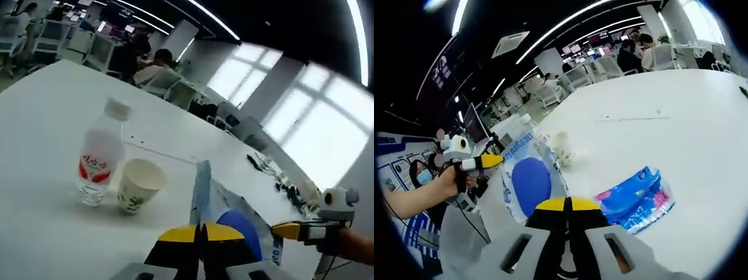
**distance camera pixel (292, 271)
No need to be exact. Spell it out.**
Thirty-one centimetres.

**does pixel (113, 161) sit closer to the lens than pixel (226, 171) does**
Yep.

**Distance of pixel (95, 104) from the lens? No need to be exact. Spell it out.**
Forty-eight centimetres.

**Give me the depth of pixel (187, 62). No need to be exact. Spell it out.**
Five hundred eighty-one centimetres.

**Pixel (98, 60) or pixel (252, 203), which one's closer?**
Pixel (252, 203).

